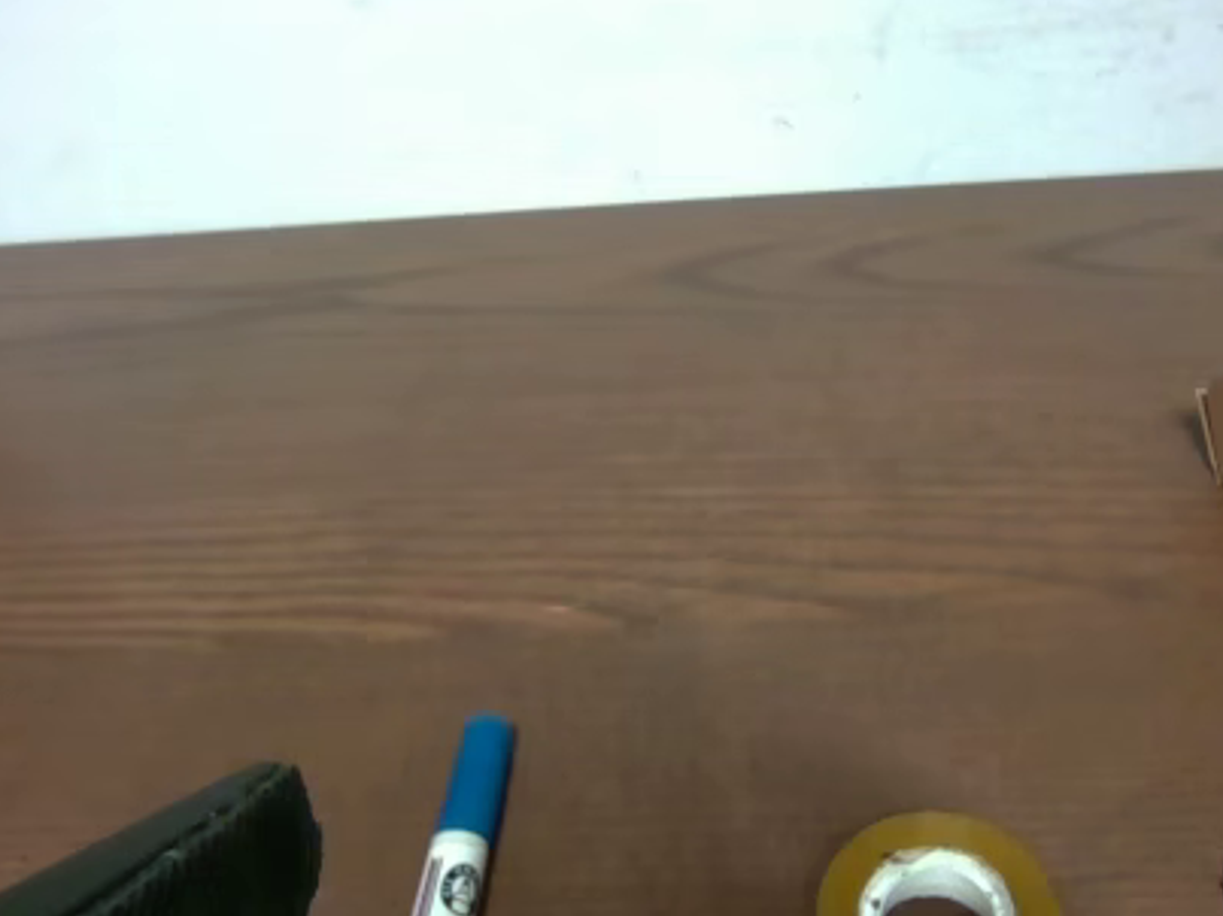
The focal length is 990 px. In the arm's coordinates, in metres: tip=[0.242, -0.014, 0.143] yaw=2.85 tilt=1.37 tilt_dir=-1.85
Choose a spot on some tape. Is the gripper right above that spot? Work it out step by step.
Tape: pixel (927, 853)
Going straight down, the gripper lands: below the image
Gap right in the image ≈ 0.033 m
Gap up in the image ≈ 0.079 m
Image right, in the arm's axes = (cos(yaw), sin(yaw)) = (cos(2.85), sin(2.85)) = (-0.958, 0.287)
Image up, in the arm's axes = (-sin(yaw), cos(yaw)) = (-0.287, -0.958)
Move = gap right × image right + gap up × image up = 0.033 × (-0.958, 0.287) + 0.079 × (-0.287, -0.958) = (-0.054, -0.066) m
Target = tip + move = (0.242, -0.014) + (-0.054, -0.066) = (0.188, -0.080) m
Length of the move = √((-0.054)² + (-0.066)²) = 0.085 m
Lined up (within 0.02 m)? 0.085 ≥ 0.02, so no
